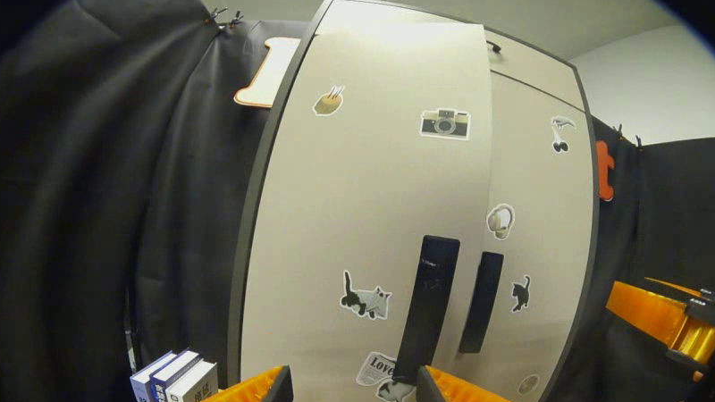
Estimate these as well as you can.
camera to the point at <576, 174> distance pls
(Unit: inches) Estimated at 12 in.
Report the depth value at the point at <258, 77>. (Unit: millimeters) It's about 704 mm away.
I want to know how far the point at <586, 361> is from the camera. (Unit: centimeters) About 52 cm from the camera.
